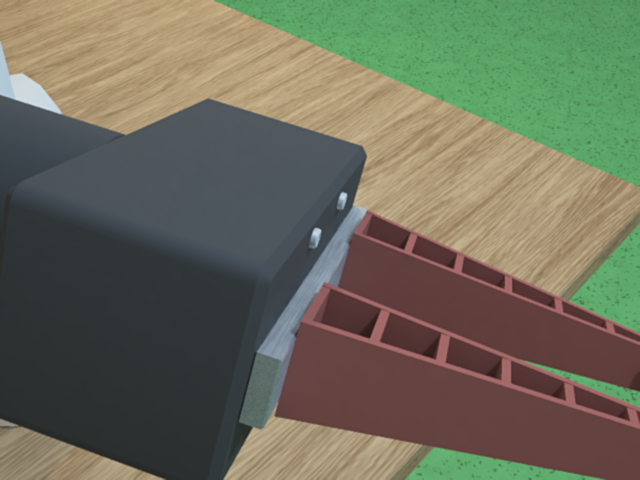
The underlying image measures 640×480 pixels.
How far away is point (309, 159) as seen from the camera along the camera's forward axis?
0.241 m

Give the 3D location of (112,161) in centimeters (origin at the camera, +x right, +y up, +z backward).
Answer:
(-4.8, 1.8, -19.8)

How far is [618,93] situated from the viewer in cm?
284.4

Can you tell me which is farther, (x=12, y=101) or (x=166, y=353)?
(x=12, y=101)

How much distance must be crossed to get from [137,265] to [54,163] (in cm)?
6.1

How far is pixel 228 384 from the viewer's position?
17.3cm

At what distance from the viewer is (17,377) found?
0.184m

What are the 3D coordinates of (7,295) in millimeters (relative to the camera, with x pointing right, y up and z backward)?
(-66, -12, -178)

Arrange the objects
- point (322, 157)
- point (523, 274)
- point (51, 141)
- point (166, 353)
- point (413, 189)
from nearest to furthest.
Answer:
point (166, 353) → point (51, 141) → point (322, 157) → point (523, 274) → point (413, 189)

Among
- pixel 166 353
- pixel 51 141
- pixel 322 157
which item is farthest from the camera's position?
pixel 322 157

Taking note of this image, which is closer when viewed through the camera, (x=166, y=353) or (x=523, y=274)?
(x=166, y=353)

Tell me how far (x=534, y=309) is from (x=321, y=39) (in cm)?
292.6

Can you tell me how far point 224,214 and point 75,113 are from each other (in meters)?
0.861

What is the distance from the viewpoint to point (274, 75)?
107.4cm

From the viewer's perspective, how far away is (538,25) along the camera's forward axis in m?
3.212

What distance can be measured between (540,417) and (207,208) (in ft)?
0.285

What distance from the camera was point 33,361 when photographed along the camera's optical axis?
182 mm

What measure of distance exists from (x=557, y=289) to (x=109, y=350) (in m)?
0.669

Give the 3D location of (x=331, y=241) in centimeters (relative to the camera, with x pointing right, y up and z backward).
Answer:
(0.3, 0.0, -24.2)

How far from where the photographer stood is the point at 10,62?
3.532 ft

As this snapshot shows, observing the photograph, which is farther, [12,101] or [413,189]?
[413,189]

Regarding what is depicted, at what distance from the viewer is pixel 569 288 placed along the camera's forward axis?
0.798m

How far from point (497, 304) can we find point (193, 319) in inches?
4.04
